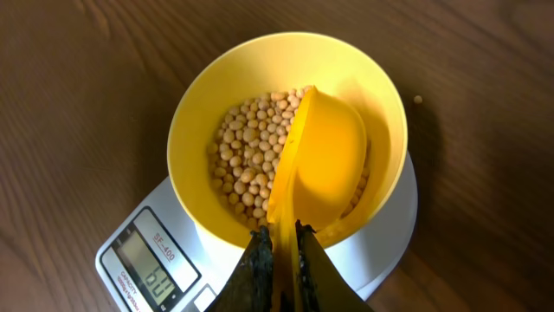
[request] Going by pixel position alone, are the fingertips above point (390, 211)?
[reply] no
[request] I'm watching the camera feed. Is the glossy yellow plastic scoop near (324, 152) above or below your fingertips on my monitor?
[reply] above
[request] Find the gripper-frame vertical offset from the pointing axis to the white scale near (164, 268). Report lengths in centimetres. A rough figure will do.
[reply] down by 8 cm
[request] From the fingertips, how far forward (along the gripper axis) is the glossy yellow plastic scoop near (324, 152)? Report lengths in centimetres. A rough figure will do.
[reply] 3 cm
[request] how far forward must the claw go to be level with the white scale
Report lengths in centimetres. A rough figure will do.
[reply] 7 cm
